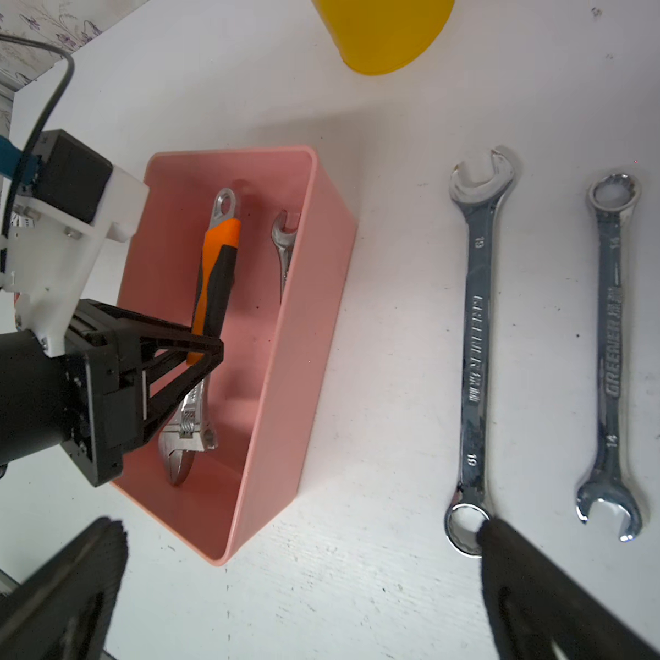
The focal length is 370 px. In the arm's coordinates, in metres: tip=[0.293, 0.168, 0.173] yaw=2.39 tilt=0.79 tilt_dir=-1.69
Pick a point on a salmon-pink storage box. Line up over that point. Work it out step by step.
Salmon-pink storage box: pixel (279, 397)
Where the gripper would land: (426, 448)
Gap right in the picture ≈ -0.073 m
Gap up in the picture ≈ 0.031 m
Picture right, in the arm's axes = (cos(yaw), sin(yaw)) = (cos(2.39), sin(2.39)) = (-0.731, 0.683)
Picture up, in the arm's axes = (-sin(yaw), cos(yaw)) = (-0.683, -0.731)
Move = gap right · picture right + gap up · picture up = -0.073 · (-0.731, 0.683) + 0.031 · (-0.683, -0.731) = (0.032, -0.073) m
Goal = tip + move = (0.293, 0.168) + (0.032, -0.073) = (0.325, 0.095) m
Distance to move = √(0.032² + (-0.073)²) = 0.080 m
Already lined up (within 0.02 m)? 0.080 ≥ 0.02, so no
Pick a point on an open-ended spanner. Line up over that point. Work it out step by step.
Open-ended spanner: pixel (480, 198)
Where the gripper would land: (426, 448)
Gap right in the picture ≈ 0.041 m
Gap up in the picture ≈ 0.148 m
Picture right, in the arm's axes = (cos(yaw), sin(yaw)) = (cos(2.39), sin(2.39)) = (-0.731, 0.683)
Picture up, in the arm's axes = (-sin(yaw), cos(yaw)) = (-0.683, -0.731)
Move = gap right · picture right + gap up · picture up = 0.041 · (-0.731, 0.683) + 0.148 · (-0.683, -0.731) = (-0.131, -0.080) m
Goal = tip + move = (0.293, 0.168) + (-0.131, -0.080) = (0.162, 0.088) m
Distance to move = √((-0.131)² + (-0.080)²) = 0.153 m
Already lined up (within 0.02 m)? 0.153 ≥ 0.02, so no
